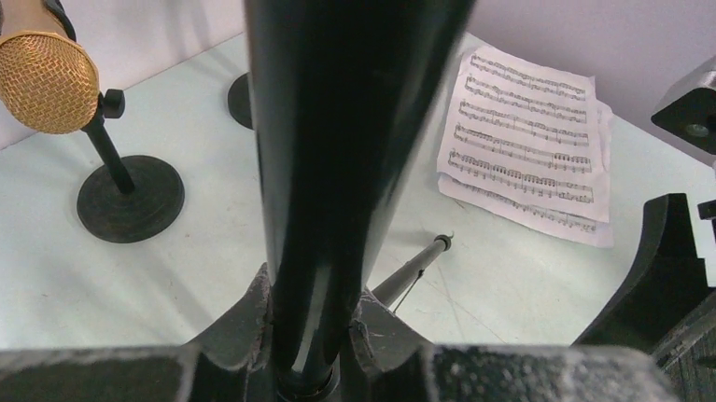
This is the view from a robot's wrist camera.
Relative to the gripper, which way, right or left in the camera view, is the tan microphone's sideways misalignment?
Left
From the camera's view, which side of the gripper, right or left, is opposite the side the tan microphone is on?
Right
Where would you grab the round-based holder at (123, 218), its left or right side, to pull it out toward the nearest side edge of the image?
Left
